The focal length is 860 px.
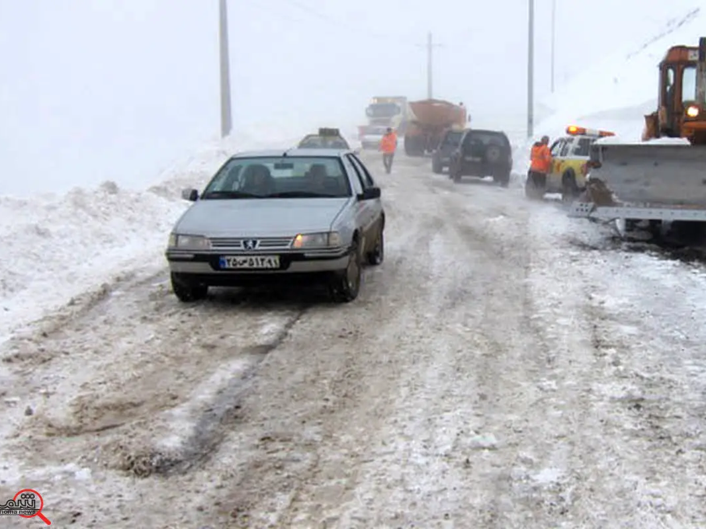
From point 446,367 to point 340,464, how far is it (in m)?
1.85

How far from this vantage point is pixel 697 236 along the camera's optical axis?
41.1 ft

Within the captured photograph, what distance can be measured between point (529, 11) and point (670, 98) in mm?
23984

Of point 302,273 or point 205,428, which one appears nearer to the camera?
point 205,428

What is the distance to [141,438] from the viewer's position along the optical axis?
474 centimetres

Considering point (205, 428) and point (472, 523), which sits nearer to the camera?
point (472, 523)

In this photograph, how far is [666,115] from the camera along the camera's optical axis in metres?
14.1

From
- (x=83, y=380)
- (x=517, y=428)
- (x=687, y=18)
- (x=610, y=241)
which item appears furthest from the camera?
(x=687, y=18)

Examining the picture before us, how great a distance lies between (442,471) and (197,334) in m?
3.34

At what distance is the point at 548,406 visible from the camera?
5.24 meters

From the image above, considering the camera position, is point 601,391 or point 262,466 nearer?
point 262,466

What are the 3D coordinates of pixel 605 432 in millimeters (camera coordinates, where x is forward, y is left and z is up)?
(4815, -1408, -937)

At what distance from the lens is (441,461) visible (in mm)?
4442

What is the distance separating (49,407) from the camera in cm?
536

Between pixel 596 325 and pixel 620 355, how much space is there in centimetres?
97

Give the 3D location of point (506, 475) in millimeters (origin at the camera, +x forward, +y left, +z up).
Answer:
(4275, -761, -1045)

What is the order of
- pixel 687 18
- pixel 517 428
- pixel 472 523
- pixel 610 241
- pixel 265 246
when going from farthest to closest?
pixel 687 18, pixel 610 241, pixel 265 246, pixel 517 428, pixel 472 523

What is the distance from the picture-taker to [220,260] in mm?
7779

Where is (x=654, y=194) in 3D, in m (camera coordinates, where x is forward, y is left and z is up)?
(11.75, -4.10, 0.95)

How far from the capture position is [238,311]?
7986 millimetres

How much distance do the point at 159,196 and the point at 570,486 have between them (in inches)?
547

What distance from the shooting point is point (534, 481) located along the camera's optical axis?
4193 mm

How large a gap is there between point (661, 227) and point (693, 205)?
2.22 meters
